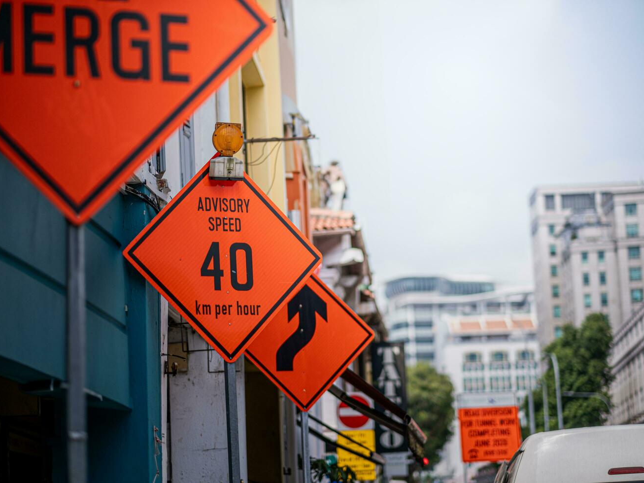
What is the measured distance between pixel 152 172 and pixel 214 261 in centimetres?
193

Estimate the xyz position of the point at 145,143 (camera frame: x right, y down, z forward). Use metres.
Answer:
(-0.62, -0.34, 3.50)

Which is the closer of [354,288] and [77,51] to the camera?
[77,51]

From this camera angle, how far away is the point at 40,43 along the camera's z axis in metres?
3.61

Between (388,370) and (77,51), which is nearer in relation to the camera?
(77,51)

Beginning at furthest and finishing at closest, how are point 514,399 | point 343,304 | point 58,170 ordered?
point 514,399, point 343,304, point 58,170

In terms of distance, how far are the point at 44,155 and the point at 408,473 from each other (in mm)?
27978

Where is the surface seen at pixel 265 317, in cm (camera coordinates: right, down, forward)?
(-35, 47, 615)

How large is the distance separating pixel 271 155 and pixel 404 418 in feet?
14.3

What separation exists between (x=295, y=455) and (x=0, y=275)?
34.4 ft

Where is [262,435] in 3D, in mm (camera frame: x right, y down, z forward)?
(-853, 2806, 14389)

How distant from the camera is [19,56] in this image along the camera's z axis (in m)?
3.61

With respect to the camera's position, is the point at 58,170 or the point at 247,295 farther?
the point at 247,295

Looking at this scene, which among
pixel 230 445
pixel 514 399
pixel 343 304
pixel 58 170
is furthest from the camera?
pixel 514 399

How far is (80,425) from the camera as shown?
3.08m

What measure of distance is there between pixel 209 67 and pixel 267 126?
37.0ft

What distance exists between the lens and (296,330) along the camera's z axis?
8.05 metres

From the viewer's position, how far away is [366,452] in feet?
83.8

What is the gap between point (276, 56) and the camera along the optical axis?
15568mm

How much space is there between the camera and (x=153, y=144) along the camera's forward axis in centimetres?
350

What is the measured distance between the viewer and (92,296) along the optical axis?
620 cm

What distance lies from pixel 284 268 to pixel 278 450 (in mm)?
8425

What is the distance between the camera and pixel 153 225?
20.2ft
